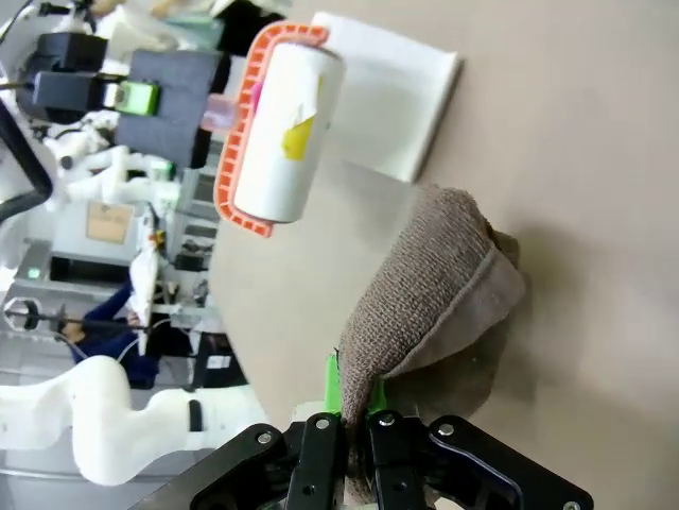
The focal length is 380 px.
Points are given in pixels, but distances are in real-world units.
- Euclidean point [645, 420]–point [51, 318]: 2.512 m
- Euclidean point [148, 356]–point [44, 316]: 0.700 m
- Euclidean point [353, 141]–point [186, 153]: 0.128 m
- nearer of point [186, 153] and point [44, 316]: Point [186, 153]
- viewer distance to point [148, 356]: 2.119 m
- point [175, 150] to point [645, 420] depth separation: 0.124 m
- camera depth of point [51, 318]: 1.821 m
